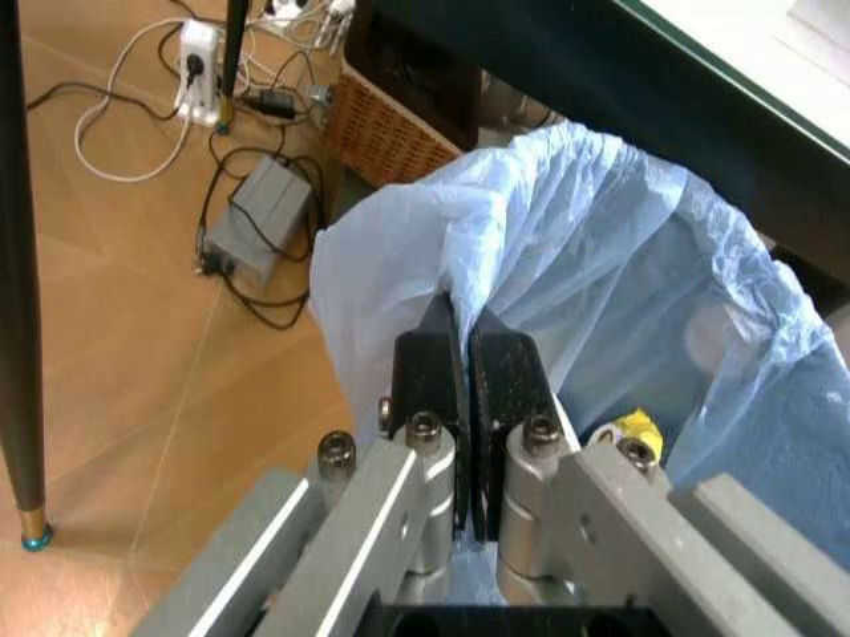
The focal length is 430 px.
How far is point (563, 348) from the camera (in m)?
0.235
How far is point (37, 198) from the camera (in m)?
0.820
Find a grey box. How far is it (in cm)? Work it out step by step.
Pixel: (272, 195)
Opposite edges: (232, 265), (290, 170)
Apparent span = √((290 − 232)² + (265 − 170)²) = 111 px
Real span ≈ 24.5 cm
Depth = focal length × real span / apparent span = 430 × 24.5 / 111 = 94.9 cm
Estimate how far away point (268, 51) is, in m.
1.256
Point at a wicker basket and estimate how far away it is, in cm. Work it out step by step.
Pixel: (376, 136)
Opposite edges: (352, 168), (402, 105)
Apparent span = √((402 − 352)² + (168 − 105)²) = 80 px
Real span ≈ 17.3 cm
Depth = focal length × real span / apparent span = 430 × 17.3 / 80 = 93.0 cm
